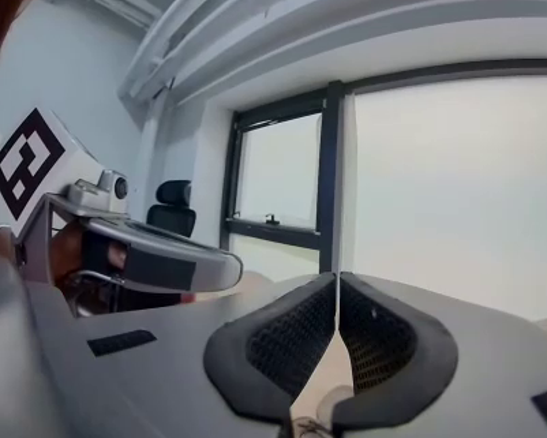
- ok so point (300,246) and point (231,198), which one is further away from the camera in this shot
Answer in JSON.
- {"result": "point (231,198)"}
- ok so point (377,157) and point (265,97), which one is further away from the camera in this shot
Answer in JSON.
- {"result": "point (265,97)"}
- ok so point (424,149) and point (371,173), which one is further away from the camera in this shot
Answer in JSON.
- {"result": "point (371,173)"}
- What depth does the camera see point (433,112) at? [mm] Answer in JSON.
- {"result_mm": 672}
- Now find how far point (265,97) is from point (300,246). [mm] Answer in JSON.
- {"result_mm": 993}
